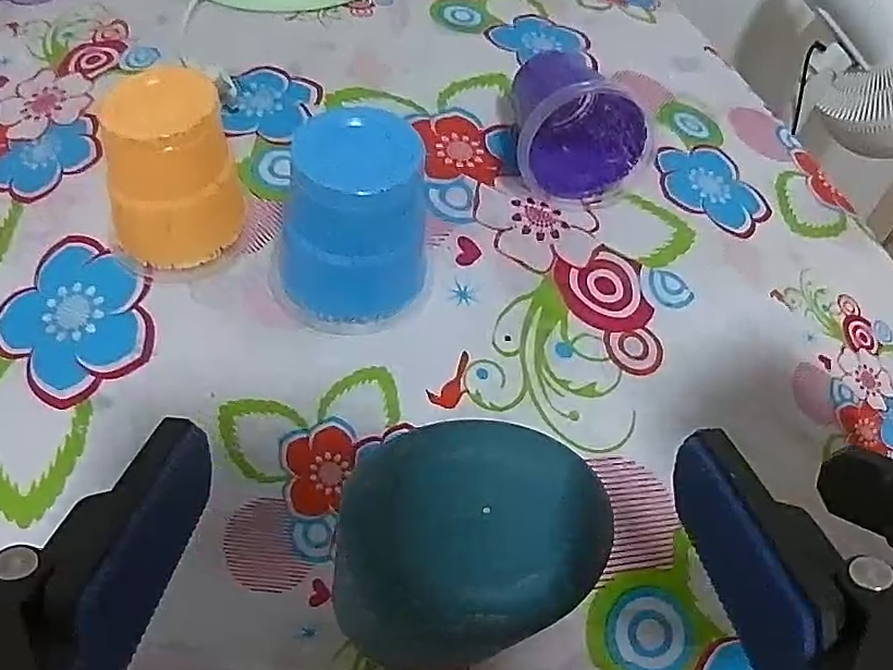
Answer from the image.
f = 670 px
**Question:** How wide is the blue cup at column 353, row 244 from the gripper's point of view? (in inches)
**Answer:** 2.3 inches

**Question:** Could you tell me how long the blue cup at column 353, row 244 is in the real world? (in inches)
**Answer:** 3.6 inches

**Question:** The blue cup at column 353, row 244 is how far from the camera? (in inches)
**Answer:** 10.3 inches

